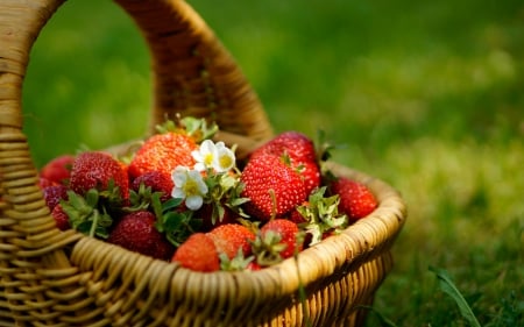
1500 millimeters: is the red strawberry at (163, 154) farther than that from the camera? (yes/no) No
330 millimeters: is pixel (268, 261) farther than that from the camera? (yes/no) Yes
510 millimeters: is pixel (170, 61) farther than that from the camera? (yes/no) Yes
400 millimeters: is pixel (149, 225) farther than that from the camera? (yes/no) Yes
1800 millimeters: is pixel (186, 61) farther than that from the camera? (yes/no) No
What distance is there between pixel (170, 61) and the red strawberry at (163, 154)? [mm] Close to 110 millimeters.
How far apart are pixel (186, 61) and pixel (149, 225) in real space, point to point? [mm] 183 millimeters
